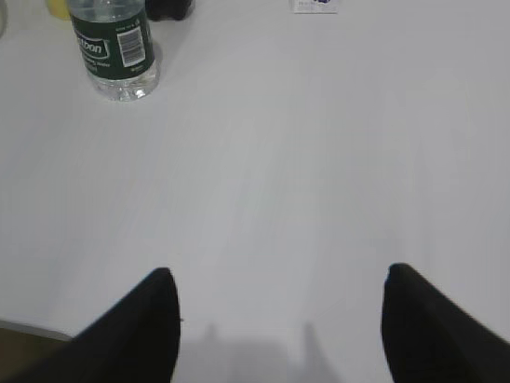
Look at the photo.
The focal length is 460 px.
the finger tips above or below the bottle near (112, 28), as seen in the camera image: below
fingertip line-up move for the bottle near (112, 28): left 12 centimeters, up 5 centimeters
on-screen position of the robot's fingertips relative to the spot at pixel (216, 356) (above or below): above
